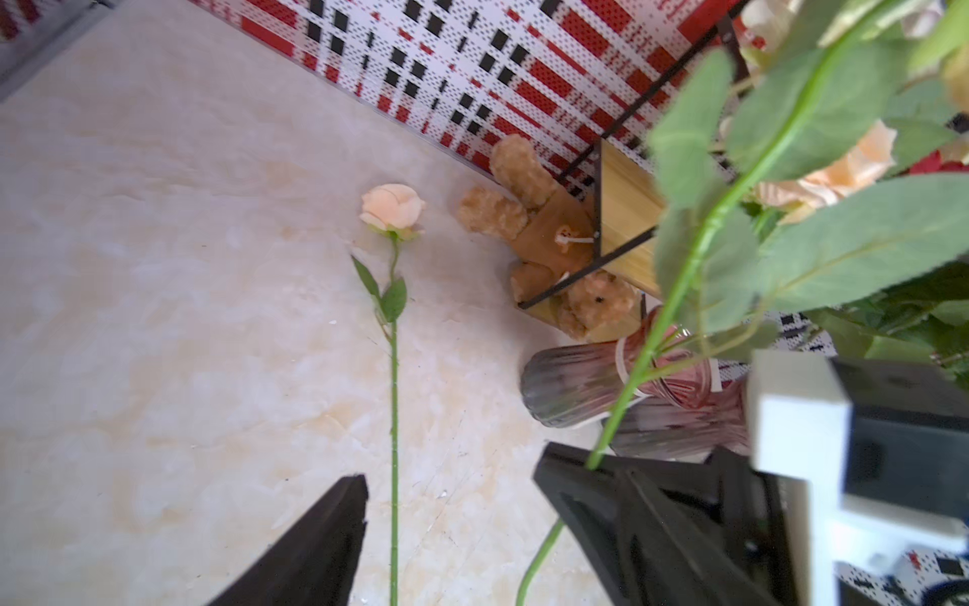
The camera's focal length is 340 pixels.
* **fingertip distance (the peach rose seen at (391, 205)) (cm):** 39.0
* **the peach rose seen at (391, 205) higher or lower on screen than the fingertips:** higher
